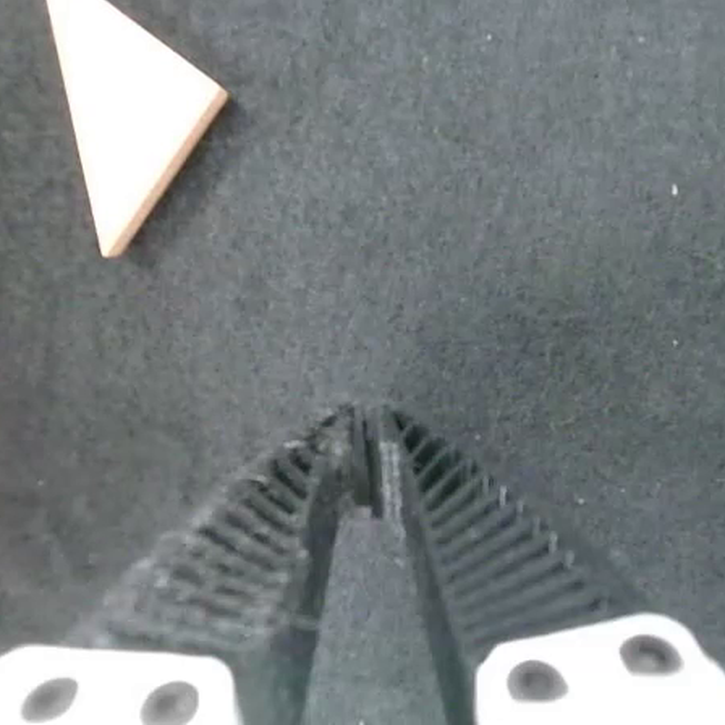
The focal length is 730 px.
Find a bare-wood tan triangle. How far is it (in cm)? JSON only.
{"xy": [122, 94], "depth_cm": 12.0}
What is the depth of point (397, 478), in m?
0.112
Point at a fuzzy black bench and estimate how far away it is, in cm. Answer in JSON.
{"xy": [643, 191], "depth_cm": 13.2}
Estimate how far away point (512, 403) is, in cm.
13.7
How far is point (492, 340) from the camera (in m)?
0.135
